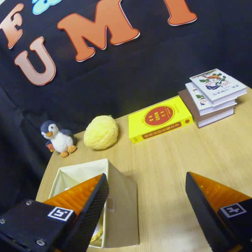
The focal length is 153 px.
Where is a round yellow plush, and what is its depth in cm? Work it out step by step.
Location: (101, 132)
Edge pixels: (83, 133), (118, 133)
Apparent span = 118 - 83 = 35 px
Actual span ≈ 14.6 cm
Distance = focal length × actual span / apparent span = 153 × 14.6 / 35 = 63.8 cm
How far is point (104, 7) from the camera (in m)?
0.52
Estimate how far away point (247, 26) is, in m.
0.54
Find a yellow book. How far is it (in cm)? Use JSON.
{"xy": [159, 118], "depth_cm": 59.5}
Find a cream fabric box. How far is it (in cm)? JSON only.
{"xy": [121, 210], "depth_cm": 25.7}
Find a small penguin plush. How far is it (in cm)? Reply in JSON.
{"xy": [58, 137], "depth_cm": 65.5}
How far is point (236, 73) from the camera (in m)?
0.73
